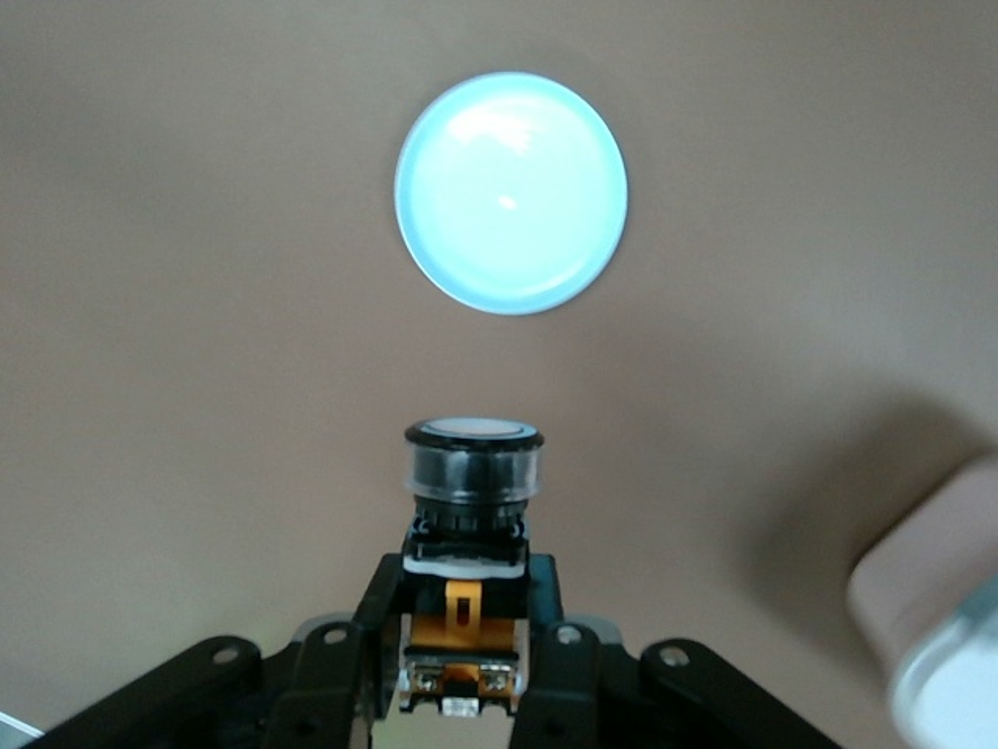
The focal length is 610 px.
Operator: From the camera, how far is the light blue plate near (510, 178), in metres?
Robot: 0.494 metres.
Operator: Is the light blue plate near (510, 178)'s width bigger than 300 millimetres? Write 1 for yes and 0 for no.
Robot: 0
